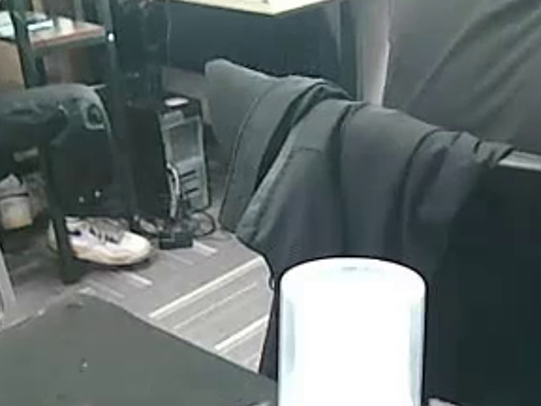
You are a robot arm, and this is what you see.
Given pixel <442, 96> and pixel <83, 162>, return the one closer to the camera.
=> Pixel <442, 96> is nearer the lens.
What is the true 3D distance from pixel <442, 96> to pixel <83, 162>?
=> I'd say 1.93 m.
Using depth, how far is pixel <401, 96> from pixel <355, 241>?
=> approx 0.18 m
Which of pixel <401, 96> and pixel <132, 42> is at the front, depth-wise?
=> The closer one is pixel <401, 96>.
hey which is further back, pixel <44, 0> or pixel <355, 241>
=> Pixel <44, 0> sits farther back.
